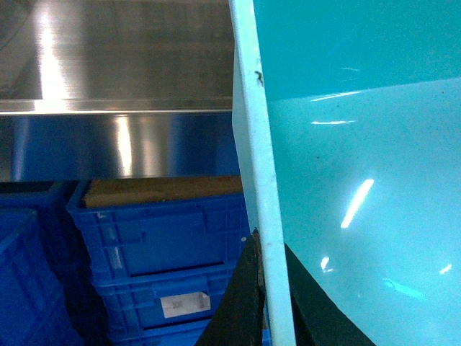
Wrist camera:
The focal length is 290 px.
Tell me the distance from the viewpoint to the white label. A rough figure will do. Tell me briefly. Looks like 55 cm.
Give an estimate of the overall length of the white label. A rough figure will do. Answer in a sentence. I'd say 9 cm.
